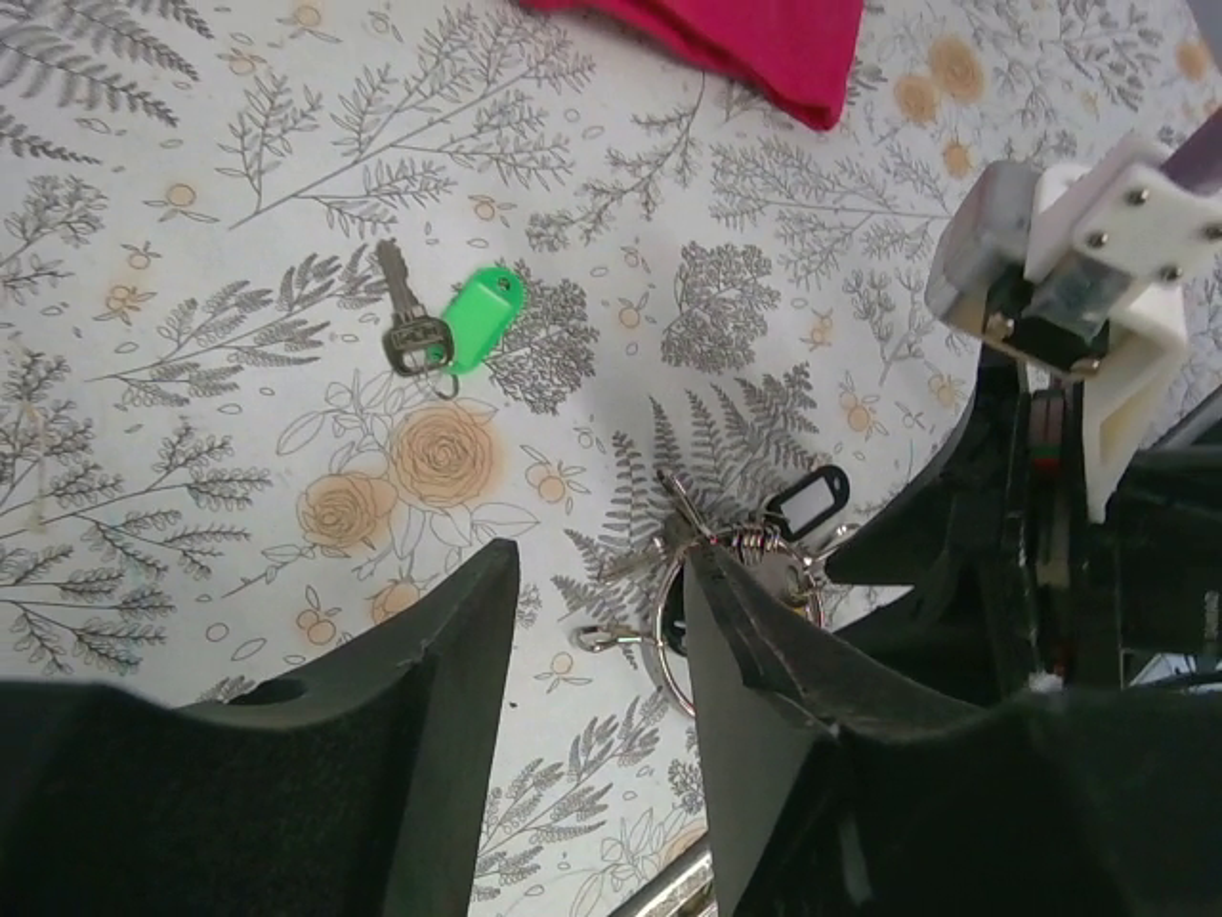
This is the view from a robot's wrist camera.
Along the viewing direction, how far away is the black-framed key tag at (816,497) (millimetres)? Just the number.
332
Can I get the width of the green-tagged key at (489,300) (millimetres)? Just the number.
23
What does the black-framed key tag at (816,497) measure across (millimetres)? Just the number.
23
